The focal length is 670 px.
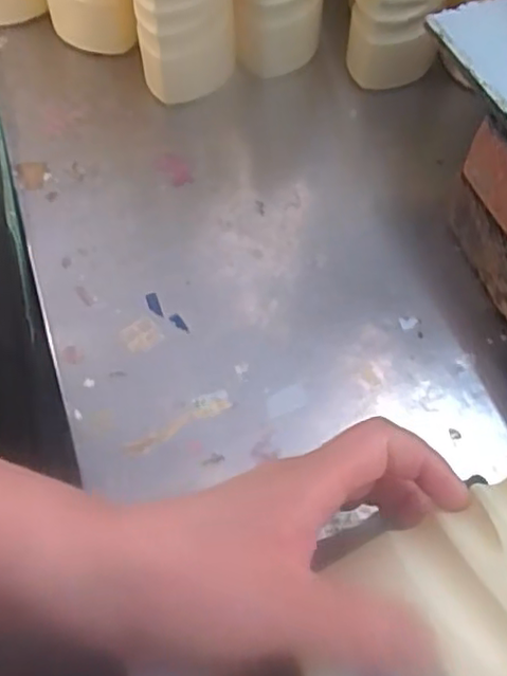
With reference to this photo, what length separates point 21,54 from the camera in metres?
0.571

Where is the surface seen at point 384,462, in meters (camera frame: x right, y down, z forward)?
(0.052, 0.047, 0.271)

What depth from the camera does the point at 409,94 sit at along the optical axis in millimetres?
558

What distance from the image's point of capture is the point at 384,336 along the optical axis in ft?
1.446

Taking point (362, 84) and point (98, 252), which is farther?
point (362, 84)

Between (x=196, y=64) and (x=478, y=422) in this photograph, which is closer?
(x=478, y=422)

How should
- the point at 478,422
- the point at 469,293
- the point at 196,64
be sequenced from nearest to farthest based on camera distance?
the point at 478,422 < the point at 469,293 < the point at 196,64

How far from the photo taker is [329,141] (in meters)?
0.535

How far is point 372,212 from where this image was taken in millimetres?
497

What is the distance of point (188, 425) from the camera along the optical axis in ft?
1.340

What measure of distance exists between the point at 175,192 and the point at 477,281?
0.232 meters

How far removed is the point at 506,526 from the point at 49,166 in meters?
0.406

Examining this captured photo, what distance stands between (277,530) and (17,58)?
19.52 inches

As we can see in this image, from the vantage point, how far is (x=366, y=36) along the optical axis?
1.676 ft

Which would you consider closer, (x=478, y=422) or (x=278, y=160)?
(x=478, y=422)

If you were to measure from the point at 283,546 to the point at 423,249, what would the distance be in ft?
0.957

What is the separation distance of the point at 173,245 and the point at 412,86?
26.4 centimetres

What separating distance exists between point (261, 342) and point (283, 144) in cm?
18.9

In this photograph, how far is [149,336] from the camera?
17.31 inches

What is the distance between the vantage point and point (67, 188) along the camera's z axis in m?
0.502

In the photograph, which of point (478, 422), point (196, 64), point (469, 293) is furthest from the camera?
point (196, 64)

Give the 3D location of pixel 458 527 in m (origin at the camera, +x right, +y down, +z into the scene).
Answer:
(0.078, 0.070, 0.265)

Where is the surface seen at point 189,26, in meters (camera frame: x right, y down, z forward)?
(-0.049, -0.238, 0.487)
